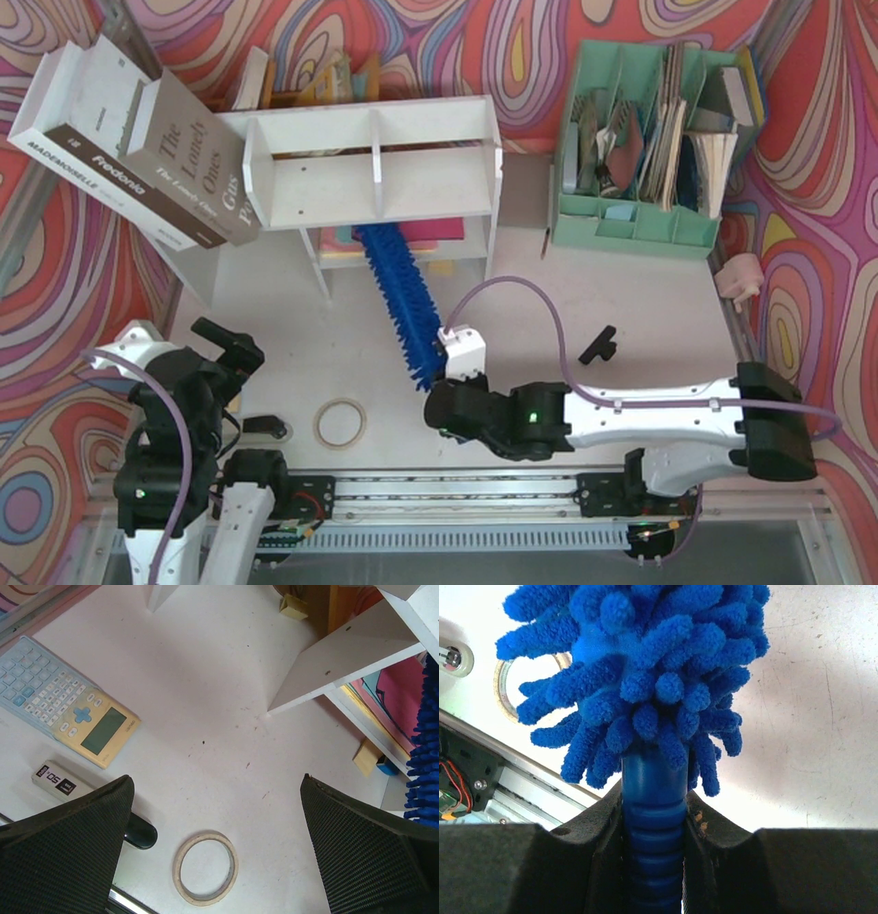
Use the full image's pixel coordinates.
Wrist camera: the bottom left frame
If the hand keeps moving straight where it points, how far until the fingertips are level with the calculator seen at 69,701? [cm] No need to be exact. 16cm
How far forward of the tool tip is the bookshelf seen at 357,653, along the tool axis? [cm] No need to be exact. 22cm
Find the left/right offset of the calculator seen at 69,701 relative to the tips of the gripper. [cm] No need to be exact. Left: 17cm
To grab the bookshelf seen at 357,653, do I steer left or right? Right
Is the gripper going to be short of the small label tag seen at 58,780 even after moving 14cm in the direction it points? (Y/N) N
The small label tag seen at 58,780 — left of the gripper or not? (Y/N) Y
